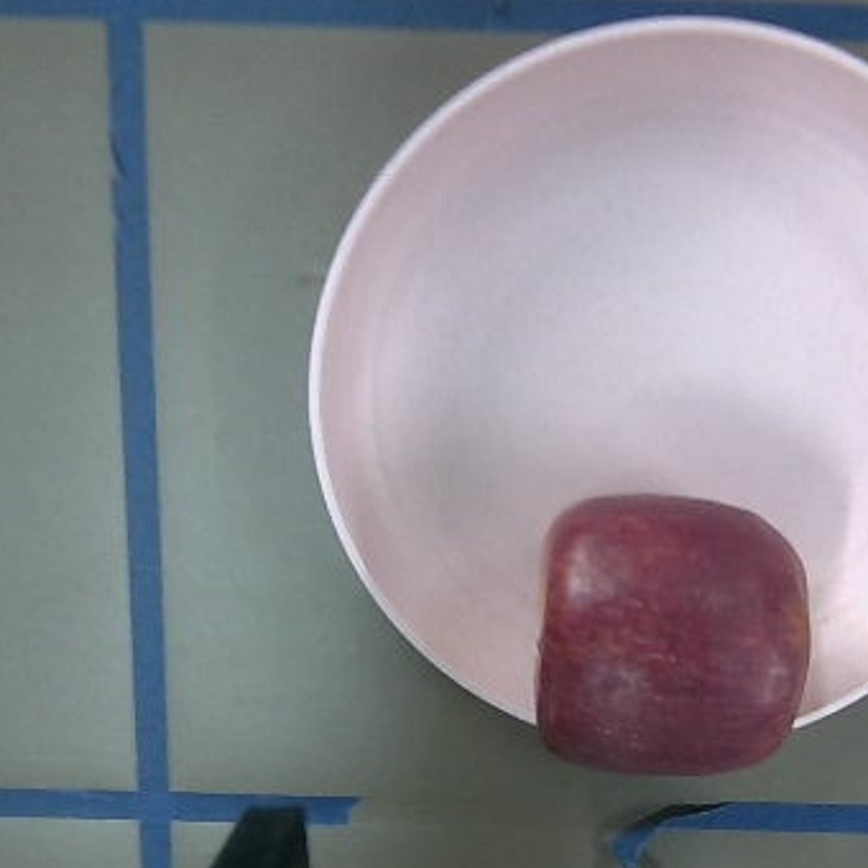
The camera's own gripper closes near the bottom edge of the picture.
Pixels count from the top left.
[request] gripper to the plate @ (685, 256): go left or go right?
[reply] right
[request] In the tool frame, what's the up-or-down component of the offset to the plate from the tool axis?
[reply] up by 83 millimetres
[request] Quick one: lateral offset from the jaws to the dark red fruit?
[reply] right by 9 millimetres
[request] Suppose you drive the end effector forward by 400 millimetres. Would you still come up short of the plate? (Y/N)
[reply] N
